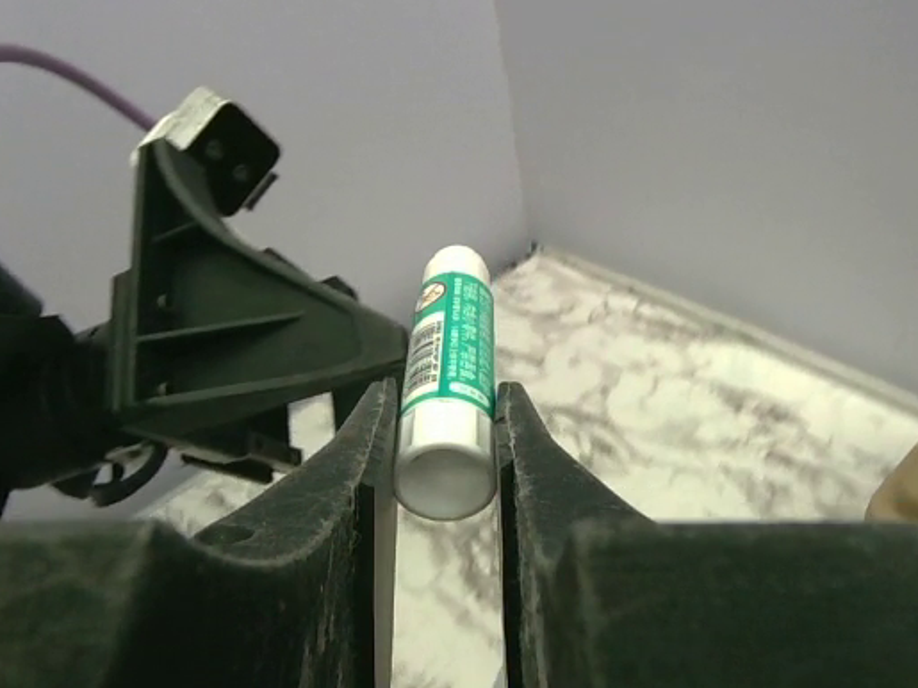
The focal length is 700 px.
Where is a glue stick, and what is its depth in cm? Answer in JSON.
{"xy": [446, 453], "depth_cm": 12.2}
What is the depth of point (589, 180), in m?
0.901
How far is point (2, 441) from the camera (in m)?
0.268
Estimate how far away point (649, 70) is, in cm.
74.5
